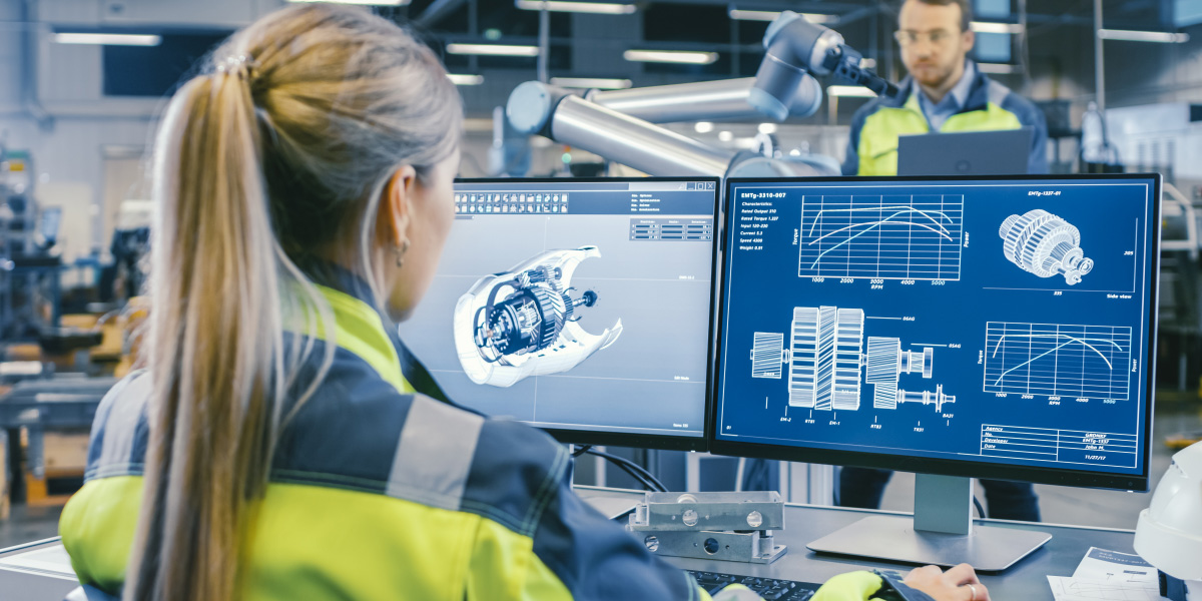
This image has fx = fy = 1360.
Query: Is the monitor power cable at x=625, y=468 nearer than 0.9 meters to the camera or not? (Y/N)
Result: N.
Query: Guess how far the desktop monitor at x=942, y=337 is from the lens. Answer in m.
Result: It's 1.54 meters away.
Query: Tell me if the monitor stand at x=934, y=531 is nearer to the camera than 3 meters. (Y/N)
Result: Y.
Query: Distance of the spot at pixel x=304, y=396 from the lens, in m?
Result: The camera is 1.10 meters from the spot at pixel x=304, y=396.
